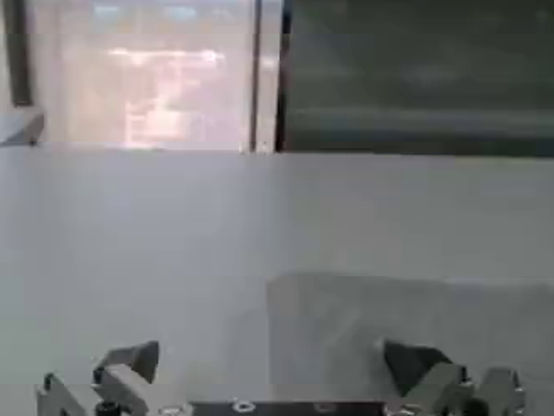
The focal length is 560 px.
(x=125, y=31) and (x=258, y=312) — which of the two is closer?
(x=258, y=312)

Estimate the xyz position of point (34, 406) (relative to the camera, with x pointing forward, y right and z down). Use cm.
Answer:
(22.0, -10.0, 8.2)

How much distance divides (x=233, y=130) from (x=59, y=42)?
0.578 meters

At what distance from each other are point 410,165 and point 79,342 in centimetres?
41.4

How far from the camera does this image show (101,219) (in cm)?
40.8

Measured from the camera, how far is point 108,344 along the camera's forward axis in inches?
10.39

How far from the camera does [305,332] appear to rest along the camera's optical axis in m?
0.285

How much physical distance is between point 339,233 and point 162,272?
140mm

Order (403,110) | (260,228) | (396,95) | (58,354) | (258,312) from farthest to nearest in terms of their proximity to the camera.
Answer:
(396,95)
(403,110)
(260,228)
(258,312)
(58,354)

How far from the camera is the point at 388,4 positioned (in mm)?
1451

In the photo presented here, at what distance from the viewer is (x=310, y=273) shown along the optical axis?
347mm

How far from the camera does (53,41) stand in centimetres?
161.2

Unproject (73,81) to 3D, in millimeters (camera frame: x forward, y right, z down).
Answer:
(1656, -621, -384)

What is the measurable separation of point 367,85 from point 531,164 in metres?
0.848

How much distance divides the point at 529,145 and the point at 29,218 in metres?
1.484

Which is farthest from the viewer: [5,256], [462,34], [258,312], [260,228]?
[462,34]

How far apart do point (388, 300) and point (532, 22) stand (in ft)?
4.747

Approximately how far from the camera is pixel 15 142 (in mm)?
624

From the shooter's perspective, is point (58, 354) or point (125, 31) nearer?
point (58, 354)

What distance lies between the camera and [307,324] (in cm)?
29.4

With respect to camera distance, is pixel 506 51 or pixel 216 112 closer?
pixel 506 51

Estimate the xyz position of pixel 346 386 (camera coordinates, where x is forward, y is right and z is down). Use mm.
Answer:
(249, 30, 80)

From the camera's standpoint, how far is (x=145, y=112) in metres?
1.699
